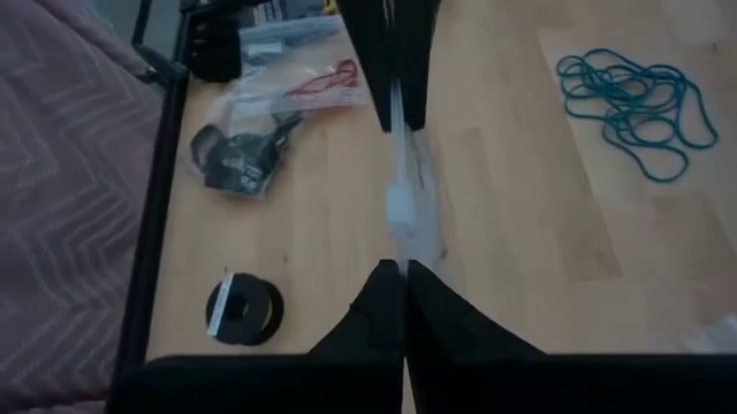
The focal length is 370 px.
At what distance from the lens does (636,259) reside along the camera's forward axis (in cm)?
31.5

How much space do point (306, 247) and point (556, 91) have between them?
1.024 ft

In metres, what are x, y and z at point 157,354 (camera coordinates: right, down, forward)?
(-0.227, 0.154, 0.392)

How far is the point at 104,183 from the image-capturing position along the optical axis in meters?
1.089

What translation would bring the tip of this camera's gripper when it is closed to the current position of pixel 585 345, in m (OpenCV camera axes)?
(0.165, 0.091, 0.191)

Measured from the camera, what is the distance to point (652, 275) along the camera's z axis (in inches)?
12.10

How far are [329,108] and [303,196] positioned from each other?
4.66 inches

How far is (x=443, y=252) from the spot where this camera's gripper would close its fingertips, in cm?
25.6

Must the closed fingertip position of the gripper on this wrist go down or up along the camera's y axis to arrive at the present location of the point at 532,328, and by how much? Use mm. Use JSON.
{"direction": "down", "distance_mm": 81}

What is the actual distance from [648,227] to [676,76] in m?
0.163

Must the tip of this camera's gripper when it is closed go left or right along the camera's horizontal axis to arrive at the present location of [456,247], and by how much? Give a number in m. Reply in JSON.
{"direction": "right", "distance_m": 0.072}

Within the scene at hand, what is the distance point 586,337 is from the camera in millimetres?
302

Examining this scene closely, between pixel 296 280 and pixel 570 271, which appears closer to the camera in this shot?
pixel 570 271

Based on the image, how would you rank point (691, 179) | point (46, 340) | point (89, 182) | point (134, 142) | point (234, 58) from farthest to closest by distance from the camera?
point (134, 142), point (89, 182), point (46, 340), point (234, 58), point (691, 179)

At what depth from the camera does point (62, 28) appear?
101.9 centimetres

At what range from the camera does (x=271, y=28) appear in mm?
497

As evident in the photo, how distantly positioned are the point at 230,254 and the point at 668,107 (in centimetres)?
47.1

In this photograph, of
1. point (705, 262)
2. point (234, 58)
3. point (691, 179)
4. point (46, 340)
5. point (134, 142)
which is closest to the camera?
point (705, 262)

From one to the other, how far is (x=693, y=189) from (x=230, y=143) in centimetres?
46.5

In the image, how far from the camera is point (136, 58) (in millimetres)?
1289

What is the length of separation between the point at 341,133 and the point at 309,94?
66mm

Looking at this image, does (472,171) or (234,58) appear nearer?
(472,171)

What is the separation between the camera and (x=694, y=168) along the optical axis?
1.082 feet

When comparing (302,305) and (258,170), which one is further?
(258,170)

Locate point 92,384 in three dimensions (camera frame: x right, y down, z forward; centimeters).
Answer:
(-68.8, 43.2, 91.2)

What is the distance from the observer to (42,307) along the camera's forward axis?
2.842ft

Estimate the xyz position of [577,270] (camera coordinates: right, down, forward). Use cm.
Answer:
(18.0, 5.3, 32.3)
